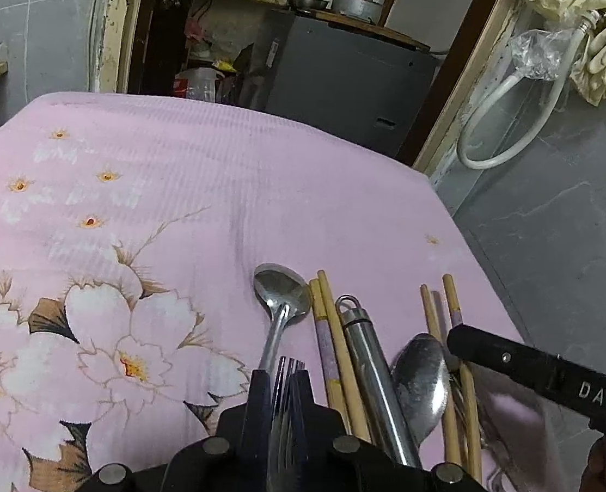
Seen from the camera, pixel (83, 84) lies at a depth of 47.2 cm.
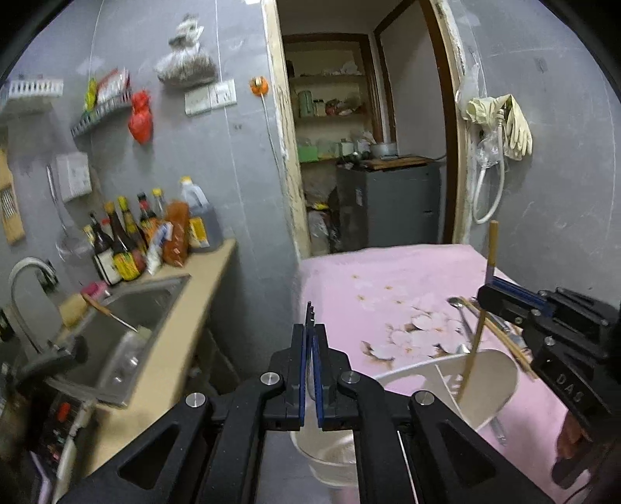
Seen from the camera, pixel (285, 166) lies at a depth of 71.6 cm.
